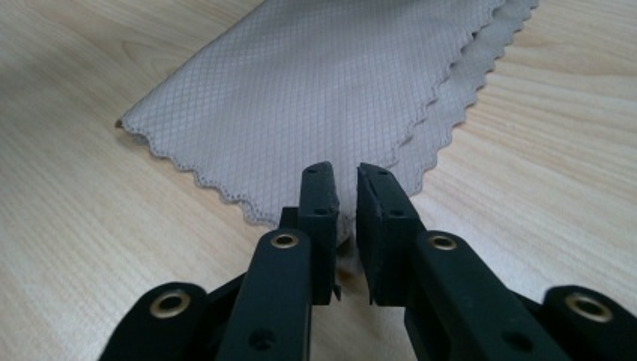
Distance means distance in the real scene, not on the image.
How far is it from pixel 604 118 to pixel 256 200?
0.492 feet

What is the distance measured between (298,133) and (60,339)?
0.105m

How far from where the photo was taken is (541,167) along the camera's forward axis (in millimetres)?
127

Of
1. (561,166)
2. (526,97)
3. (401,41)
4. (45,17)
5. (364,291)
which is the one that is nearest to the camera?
(364,291)

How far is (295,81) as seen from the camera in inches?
6.02

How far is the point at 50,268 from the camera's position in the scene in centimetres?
11.7

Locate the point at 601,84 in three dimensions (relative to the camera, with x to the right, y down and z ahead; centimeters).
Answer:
(13.1, -4.4, 14.9)

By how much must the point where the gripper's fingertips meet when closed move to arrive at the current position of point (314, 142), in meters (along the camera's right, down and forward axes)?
(-0.010, -0.021, 0.013)

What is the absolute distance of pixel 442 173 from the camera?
128 millimetres

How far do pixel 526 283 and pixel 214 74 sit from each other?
156mm

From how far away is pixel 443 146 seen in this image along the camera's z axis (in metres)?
0.135

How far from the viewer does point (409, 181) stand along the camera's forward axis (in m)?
0.127

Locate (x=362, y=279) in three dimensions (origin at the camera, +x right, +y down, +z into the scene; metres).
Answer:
(0.015, 0.033, 0.108)

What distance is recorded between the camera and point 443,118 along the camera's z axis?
0.470 ft

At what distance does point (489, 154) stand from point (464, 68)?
5.3 centimetres

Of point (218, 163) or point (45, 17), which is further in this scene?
point (45, 17)

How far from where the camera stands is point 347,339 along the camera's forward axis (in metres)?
0.098

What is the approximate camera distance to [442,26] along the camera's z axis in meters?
0.174

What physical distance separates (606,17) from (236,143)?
20.9 cm

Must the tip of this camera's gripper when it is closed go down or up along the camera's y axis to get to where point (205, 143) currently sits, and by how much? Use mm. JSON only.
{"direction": "up", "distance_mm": 21}

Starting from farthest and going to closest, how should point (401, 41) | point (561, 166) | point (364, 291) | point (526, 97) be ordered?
point (401, 41) → point (526, 97) → point (561, 166) → point (364, 291)

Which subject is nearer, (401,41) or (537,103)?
(537,103)

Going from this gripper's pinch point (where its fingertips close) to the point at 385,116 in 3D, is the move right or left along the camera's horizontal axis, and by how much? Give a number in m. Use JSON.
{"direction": "right", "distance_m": 0.018}

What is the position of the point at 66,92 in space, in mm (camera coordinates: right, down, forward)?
(-133, -46, 171)

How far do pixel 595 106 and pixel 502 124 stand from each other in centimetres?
4.3

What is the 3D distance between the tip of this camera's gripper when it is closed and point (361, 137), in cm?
2.7

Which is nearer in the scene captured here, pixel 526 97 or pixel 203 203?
pixel 203 203
